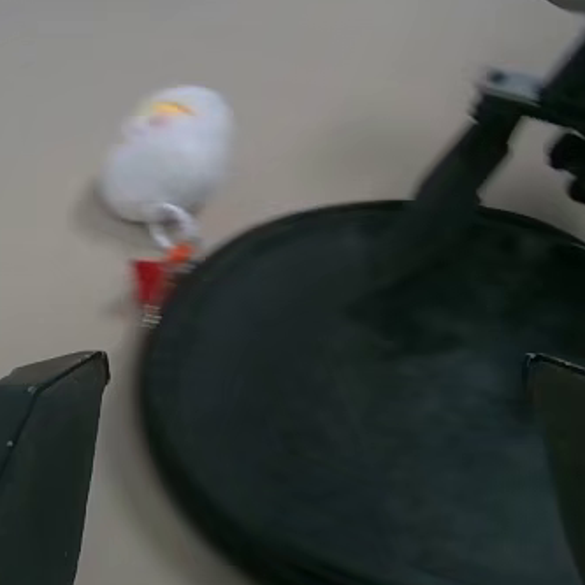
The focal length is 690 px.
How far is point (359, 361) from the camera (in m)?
0.24
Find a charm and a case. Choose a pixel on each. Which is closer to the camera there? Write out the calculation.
Charm: at (167, 155), depth ≈ 29.7 cm
Case: at (404, 418), depth ≈ 22.2 cm
Comparison: 22.2 < 29.7
Answer: case
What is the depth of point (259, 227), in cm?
29.0
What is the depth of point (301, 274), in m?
0.27
